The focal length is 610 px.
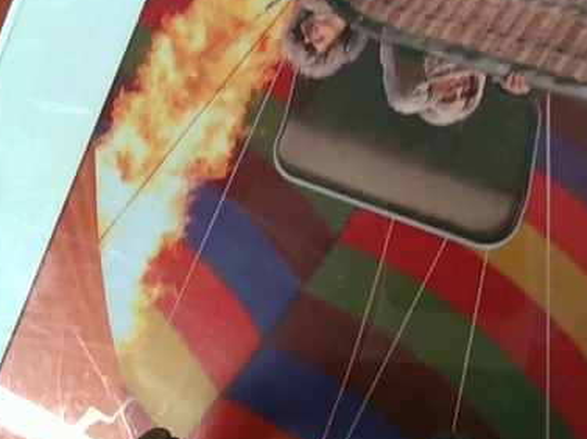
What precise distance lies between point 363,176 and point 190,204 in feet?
0.100

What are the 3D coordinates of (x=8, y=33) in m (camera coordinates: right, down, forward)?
(-0.054, -0.035, 0.117)

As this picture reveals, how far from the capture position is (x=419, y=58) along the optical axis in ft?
0.330

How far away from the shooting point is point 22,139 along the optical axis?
11.5cm

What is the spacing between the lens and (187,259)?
4.22 inches

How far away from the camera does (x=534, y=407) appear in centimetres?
9.3

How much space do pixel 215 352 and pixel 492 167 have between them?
56 mm

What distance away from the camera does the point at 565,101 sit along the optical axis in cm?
9.5

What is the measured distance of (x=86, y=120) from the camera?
0.369 ft

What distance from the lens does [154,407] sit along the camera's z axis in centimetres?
10.7

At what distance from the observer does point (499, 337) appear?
9.5 centimetres

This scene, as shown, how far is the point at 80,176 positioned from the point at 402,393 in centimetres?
6.9

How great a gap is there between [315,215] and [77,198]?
0.044 metres

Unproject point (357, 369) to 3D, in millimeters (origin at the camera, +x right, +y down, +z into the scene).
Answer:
(11, 25, 100)

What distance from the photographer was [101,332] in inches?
4.32

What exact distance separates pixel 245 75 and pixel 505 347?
0.063 meters

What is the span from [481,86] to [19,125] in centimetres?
8.3

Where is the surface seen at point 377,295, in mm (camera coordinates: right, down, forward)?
(14, 12, 100)
